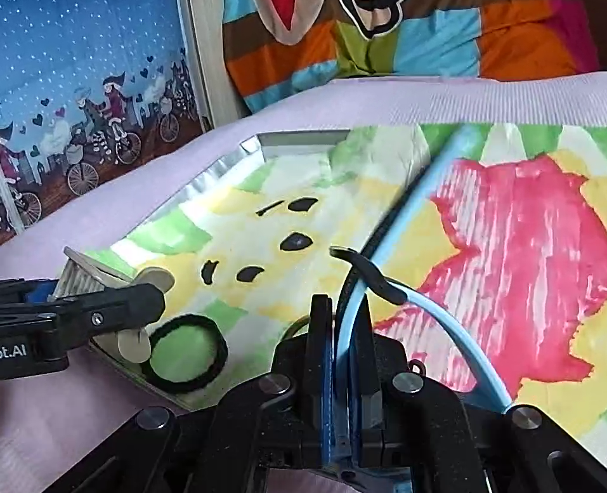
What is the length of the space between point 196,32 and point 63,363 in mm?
1388

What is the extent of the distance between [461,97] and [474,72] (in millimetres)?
736

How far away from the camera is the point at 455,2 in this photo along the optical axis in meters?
1.020

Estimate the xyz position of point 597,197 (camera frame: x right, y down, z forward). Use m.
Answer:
(0.190, -0.027, 0.199)

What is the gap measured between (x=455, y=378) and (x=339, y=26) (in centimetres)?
125.6

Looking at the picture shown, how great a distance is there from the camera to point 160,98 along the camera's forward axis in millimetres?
1072

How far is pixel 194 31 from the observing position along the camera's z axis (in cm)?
119.8

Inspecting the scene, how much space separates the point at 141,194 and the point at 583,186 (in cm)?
36.0

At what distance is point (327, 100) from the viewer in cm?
46.1

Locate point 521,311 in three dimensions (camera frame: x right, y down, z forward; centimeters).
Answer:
(10.8, 3.5, 17.1)

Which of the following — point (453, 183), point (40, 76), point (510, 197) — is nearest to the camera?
point (510, 197)

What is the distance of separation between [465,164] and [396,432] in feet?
0.762

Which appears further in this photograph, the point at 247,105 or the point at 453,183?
the point at 247,105

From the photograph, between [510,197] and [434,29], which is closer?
[510,197]

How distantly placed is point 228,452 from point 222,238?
0.234 meters

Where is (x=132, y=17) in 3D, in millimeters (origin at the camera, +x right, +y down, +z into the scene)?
(-512, -642, 905)

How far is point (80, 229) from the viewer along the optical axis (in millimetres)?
303

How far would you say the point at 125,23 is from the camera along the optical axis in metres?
0.896

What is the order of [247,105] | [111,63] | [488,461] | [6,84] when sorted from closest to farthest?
[488,461], [6,84], [111,63], [247,105]

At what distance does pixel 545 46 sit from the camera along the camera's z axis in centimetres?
88.4

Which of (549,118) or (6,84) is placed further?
(6,84)

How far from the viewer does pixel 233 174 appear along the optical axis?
1.130 feet

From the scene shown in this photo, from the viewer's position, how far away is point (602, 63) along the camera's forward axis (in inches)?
38.63
